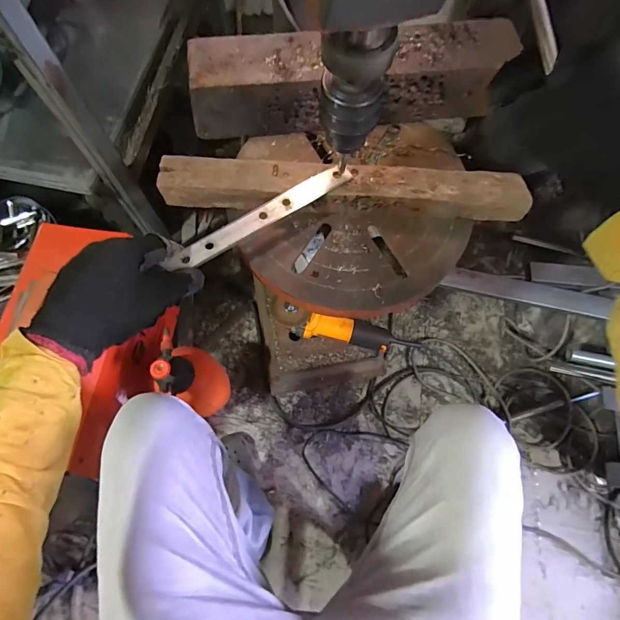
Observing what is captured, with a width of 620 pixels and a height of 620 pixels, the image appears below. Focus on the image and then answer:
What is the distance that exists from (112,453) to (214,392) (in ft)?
1.32

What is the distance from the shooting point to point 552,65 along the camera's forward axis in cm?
29.0

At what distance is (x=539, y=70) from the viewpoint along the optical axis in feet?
0.98

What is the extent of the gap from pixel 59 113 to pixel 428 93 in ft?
1.76

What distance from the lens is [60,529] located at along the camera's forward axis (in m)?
0.87

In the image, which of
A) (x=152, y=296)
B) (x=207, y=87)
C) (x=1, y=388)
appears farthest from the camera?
(x=207, y=87)

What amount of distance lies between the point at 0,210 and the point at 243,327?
65.6 cm

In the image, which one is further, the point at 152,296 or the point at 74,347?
the point at 152,296

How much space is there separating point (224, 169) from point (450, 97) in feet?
1.00

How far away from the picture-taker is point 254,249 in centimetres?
48.5

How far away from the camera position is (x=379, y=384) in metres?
1.02

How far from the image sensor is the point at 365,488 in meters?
0.94

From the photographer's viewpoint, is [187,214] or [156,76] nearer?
[156,76]

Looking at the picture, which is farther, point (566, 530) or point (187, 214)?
point (187, 214)

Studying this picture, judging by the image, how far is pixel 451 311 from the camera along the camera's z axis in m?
1.10

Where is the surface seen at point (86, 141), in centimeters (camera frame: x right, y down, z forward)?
(-36.9, -27.9, 65.1)

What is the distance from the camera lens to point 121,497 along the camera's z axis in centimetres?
44.2

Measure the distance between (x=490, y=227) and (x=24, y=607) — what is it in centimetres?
126.2

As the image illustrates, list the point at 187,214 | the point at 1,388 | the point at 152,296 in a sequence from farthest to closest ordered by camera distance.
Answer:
the point at 187,214
the point at 152,296
the point at 1,388

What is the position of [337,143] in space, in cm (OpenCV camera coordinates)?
(2.8, -17.0, 40.2)

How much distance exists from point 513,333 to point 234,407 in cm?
77.7

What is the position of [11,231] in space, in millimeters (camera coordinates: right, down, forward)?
(-724, -190, 954)

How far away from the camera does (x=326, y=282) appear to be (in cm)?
46.6
